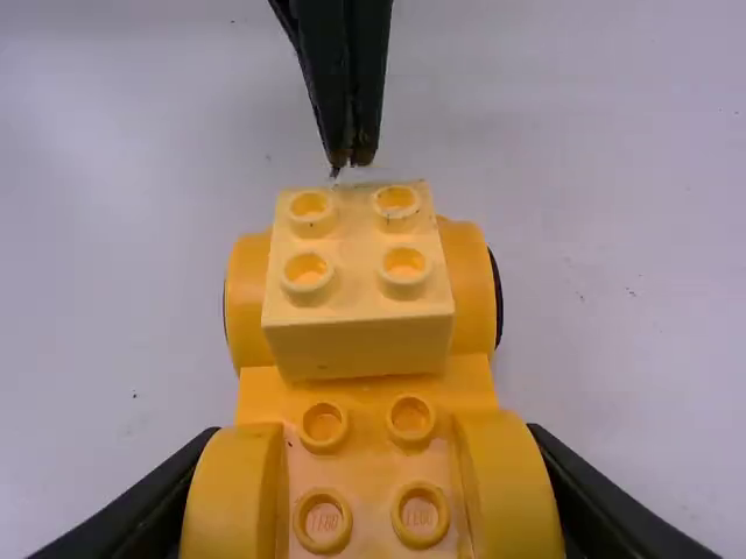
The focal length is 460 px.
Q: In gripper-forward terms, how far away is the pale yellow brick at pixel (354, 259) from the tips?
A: 0.007 metres forward.
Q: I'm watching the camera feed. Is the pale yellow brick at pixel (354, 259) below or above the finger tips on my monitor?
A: Above.
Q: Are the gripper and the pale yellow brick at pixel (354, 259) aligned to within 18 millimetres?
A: No.
